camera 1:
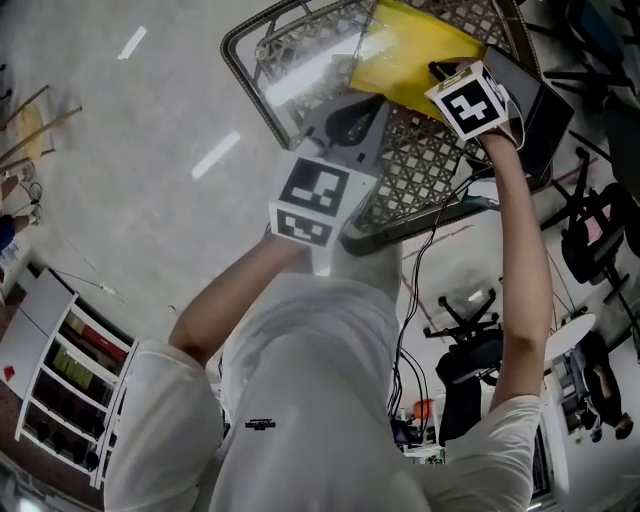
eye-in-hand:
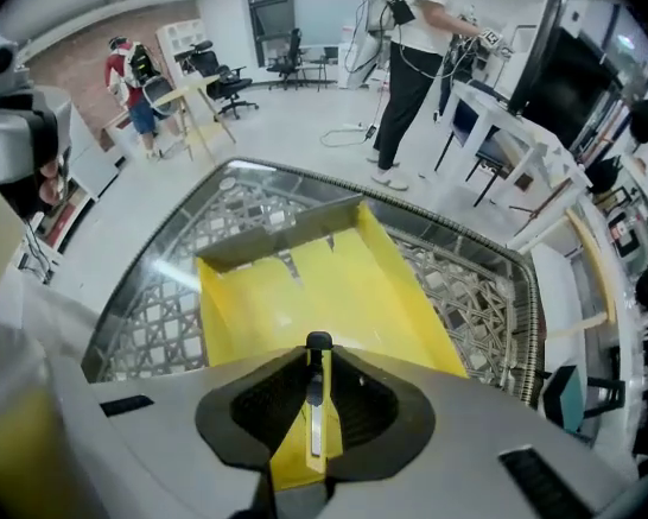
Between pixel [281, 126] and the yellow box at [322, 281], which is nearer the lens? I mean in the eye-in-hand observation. yellow box at [322, 281]
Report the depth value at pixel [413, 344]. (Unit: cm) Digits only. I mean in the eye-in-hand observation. 17.6
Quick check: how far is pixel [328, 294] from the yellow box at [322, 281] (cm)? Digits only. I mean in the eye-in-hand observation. 1.8
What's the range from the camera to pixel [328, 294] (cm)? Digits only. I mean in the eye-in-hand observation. 20.0
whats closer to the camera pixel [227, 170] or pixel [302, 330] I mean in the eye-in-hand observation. pixel [302, 330]
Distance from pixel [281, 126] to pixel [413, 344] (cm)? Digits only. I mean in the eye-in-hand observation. 234.4
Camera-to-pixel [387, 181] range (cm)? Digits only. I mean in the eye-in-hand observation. 120.4
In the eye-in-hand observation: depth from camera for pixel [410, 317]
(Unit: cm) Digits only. 18.6
